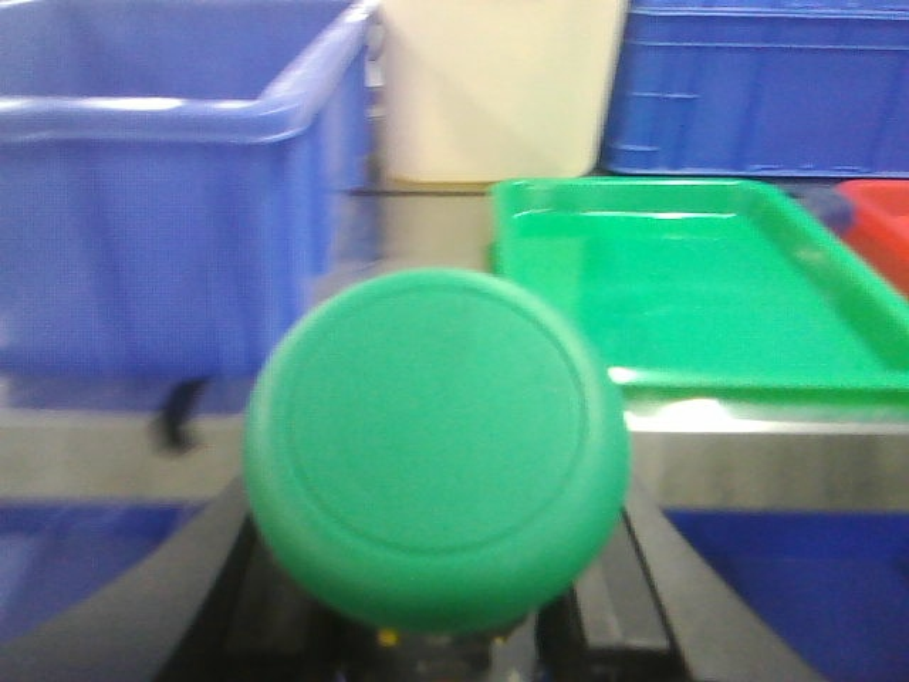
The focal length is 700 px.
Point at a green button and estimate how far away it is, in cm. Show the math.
Pixel: (436, 439)
Edges: (246, 451), (627, 451)
Span in the image = 627 - 246 = 381 px
Physical span ~ 4.1 cm
Distance = focal length * physical span / span in the image = 700 * 4.1 / 381 = 7.5 cm
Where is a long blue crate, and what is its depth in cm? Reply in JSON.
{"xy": [181, 138], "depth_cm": 32.9}
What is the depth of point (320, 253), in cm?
50.9
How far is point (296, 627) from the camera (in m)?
0.084
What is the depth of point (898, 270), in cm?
55.6
